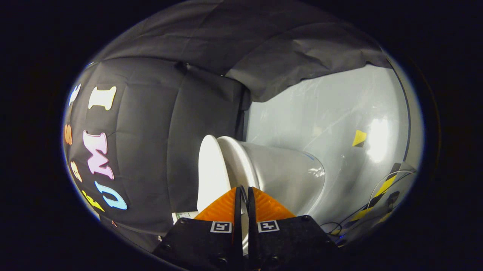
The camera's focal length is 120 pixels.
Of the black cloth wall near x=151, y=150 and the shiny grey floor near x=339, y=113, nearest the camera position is the shiny grey floor.
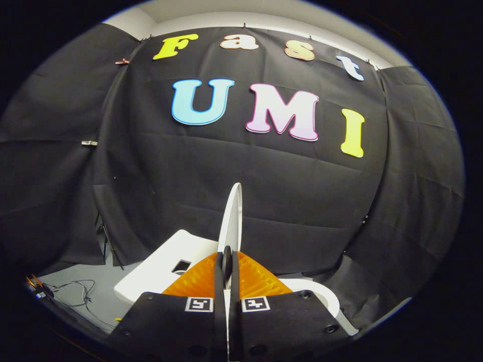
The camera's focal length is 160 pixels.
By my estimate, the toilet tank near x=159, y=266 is 0.302 metres from the camera.
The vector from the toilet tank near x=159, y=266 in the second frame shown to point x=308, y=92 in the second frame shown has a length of 1.047 metres.
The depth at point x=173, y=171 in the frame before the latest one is 0.673 metres.
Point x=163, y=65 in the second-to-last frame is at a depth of 0.476 metres.
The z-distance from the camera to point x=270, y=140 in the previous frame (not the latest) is 0.684 metres.
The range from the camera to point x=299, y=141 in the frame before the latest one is 0.500 metres.
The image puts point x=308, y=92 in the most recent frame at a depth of 0.721 metres.
